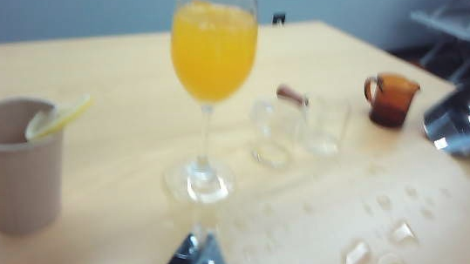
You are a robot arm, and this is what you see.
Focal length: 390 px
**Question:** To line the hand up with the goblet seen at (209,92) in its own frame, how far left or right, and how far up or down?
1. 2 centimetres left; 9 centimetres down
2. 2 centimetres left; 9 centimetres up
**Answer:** 1. 2 centimetres left; 9 centimetres down

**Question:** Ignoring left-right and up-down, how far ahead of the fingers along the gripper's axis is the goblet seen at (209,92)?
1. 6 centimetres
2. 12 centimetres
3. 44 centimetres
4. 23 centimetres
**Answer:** 4. 23 centimetres

